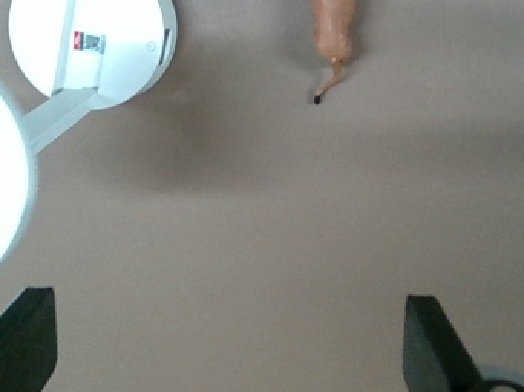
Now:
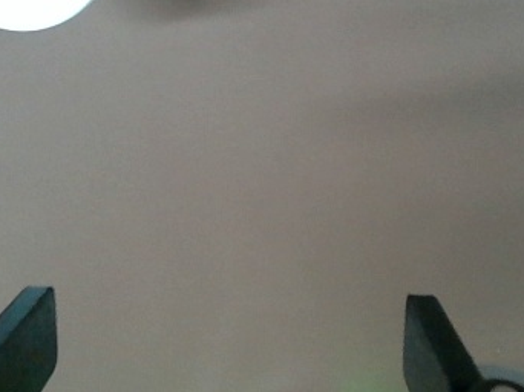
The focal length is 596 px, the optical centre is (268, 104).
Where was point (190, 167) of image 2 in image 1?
[161, 366]
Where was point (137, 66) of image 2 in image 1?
[109, 240]
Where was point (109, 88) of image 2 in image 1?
[74, 260]
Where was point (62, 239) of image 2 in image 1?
out of view
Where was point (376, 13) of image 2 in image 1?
[410, 216]
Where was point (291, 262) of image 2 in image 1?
out of view
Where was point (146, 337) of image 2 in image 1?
out of view
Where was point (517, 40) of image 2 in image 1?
out of view
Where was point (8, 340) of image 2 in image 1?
on the gripper
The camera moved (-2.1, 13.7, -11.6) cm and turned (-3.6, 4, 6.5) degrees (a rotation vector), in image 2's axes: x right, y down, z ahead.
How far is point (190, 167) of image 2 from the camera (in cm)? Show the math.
Match in image 1: (161, 366)
Lens distortion: small
Without the rotation = (161, 366) rotated by (3.6, -4, -6.5) degrees = (149, 338)
Shift in y = 338 - 167 = 171 px
Pixels from centre = 338 - 104 = 234 px
Depth = (focal length · move down - pixels from centre · move ahead) / shift = (596 · 13.7 - 234 · (-11.6)) / 171 = (8165.2 - (-2714.4)) / 171 = 10879.6 / 171 = 63.6 cm
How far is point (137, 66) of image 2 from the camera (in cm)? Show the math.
Match in image 1: (109, 240)
Lens distortion: small
Without the rotation = (109, 240) rotated by (3.6, -4, -6.5) degrees = (81, 223)
Shift in y = 223 - 66 = 157 px
Pixels from centre = 223 - 104 = 119 px
Depth = (focal length · move down - pixels from centre · move ahead) / shift = (596 · 13.7 - 119 · (-11.6)) / 157 = (8165.2 - (-1380.4)) / 157 = 9545.6 / 157 = 60.8 cm
